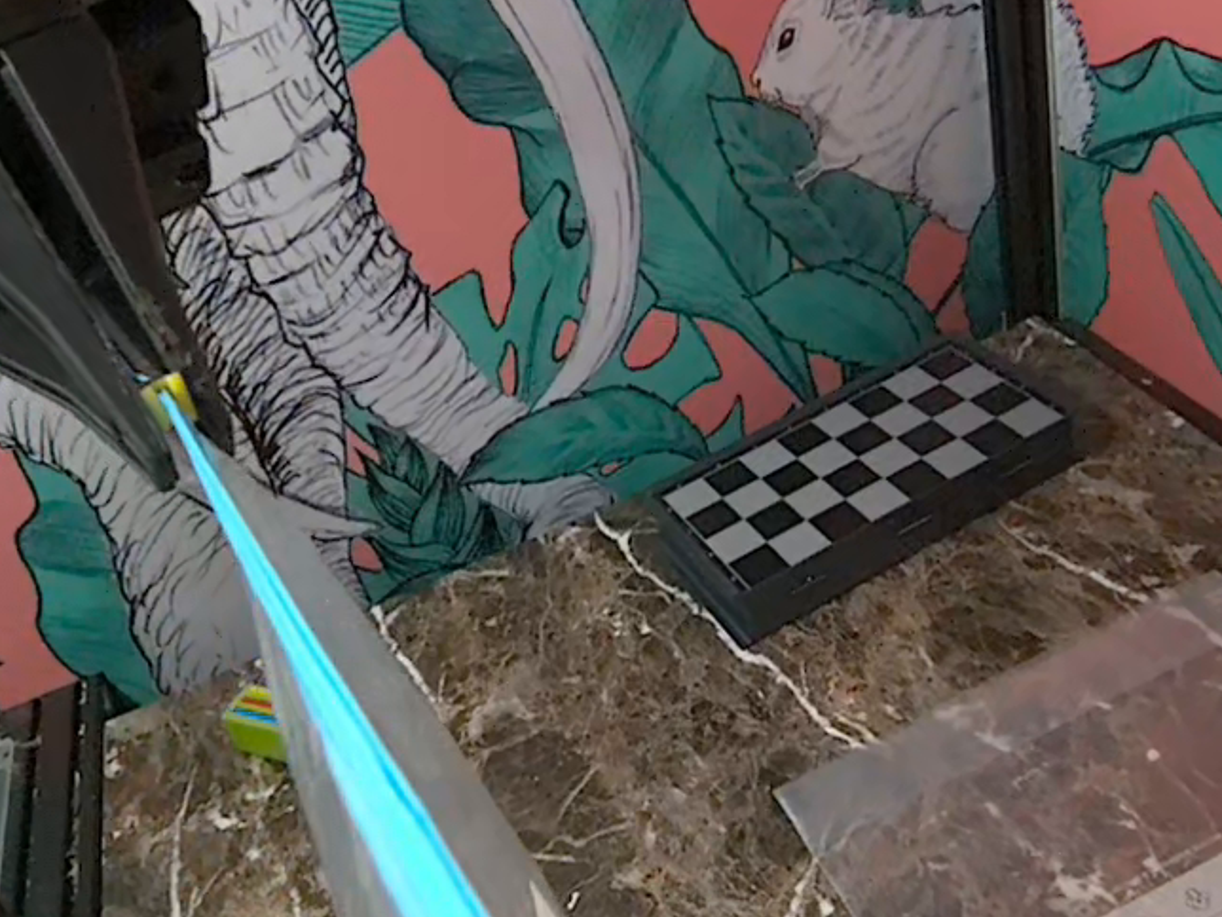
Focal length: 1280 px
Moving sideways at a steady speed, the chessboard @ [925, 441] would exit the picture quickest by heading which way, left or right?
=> right
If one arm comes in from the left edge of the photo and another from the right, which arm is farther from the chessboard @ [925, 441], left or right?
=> left
